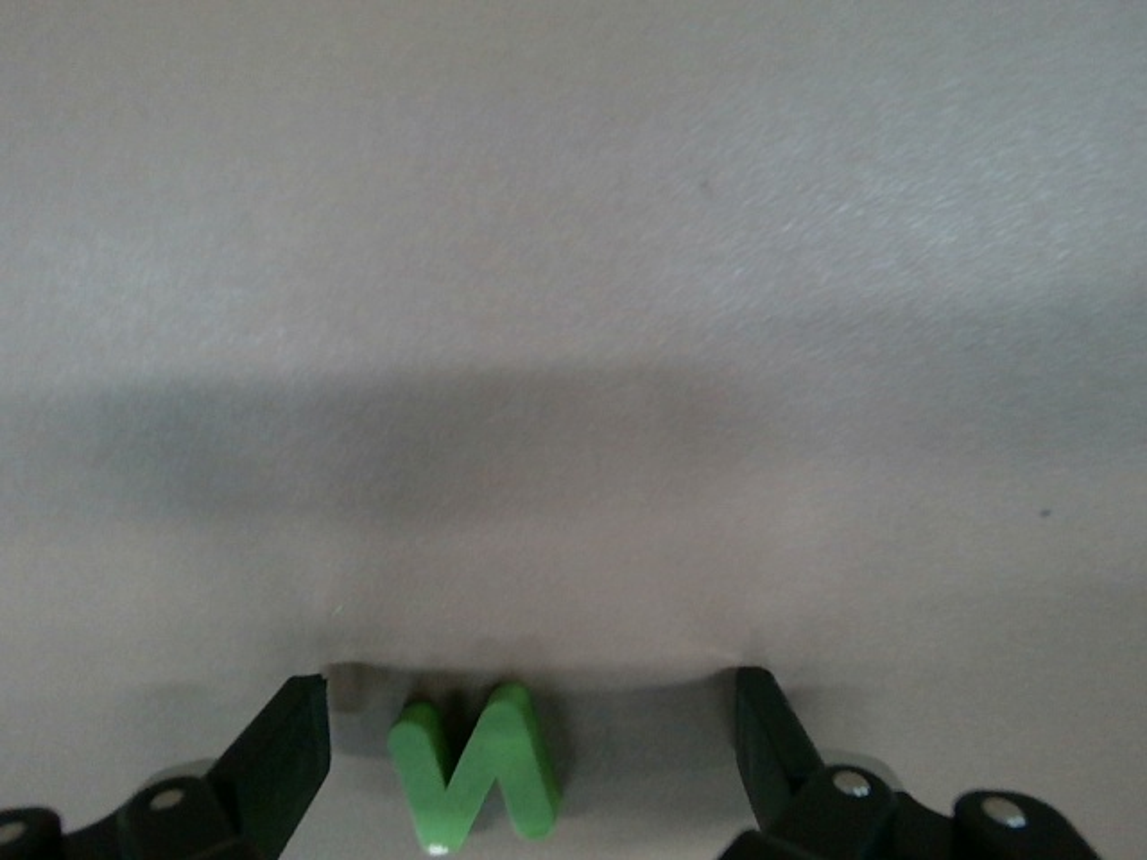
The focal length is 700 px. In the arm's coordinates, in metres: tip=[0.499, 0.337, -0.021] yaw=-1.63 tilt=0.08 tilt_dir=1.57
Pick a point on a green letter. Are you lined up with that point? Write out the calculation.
Green letter: at (504, 753)
Where the gripper would land: (531, 685)
Error right in the image ≈ -0.003 m
Error up in the image ≈ -0.003 m
Image right, in the arm's axes = (cos(yaw), sin(yaw)) = (cos(-1.63), sin(-1.63)) = (-0.059, -0.998)
Image up, in the arm's axes = (-sin(yaw), cos(yaw)) = (0.998, -0.059)
Move = error right × image right + error up × image up = -0.003 × (-0.059, -0.998) + (-0.003) × (0.998, -0.059) = (-0.003, 0.003) m
Goal = tip + move = (0.499, 0.337) + (-0.003, 0.003) = (0.496, 0.340) m
Length of the move = √((-0.003)² + 0.003²) = 0.004 m
Lined up (within 0.02 m)? 0.004 < 0.02, so yes
